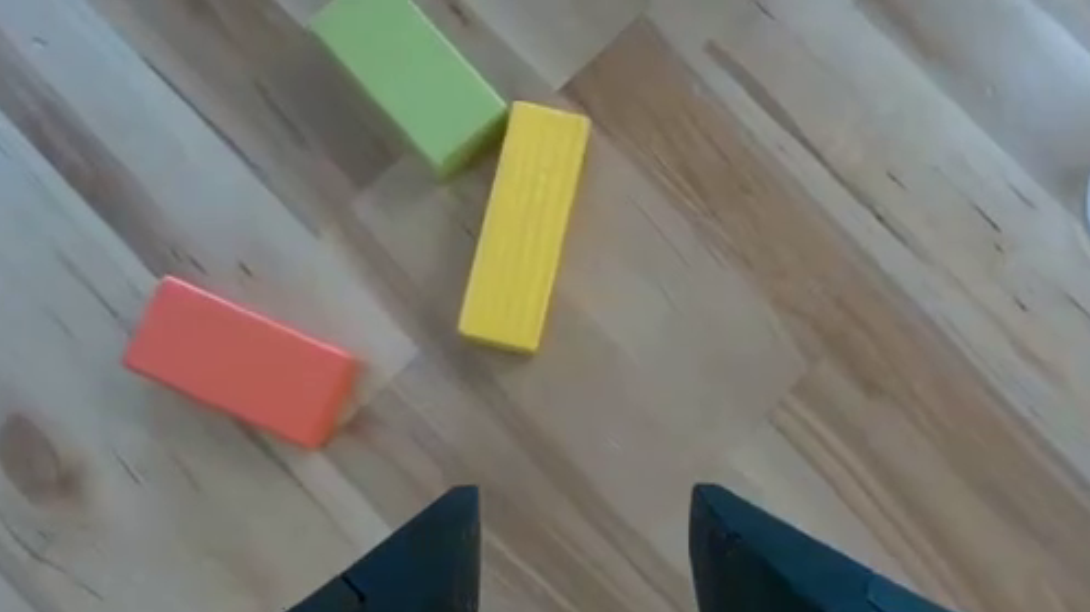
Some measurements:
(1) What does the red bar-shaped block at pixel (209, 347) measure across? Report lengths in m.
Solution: 0.029
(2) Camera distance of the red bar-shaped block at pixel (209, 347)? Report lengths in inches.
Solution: 8.1
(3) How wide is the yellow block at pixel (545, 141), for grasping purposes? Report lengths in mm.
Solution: 23
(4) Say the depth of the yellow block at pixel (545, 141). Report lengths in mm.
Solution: 214
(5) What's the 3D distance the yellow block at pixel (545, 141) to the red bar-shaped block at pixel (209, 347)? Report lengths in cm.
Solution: 11.6
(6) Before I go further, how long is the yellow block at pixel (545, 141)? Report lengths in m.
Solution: 0.074
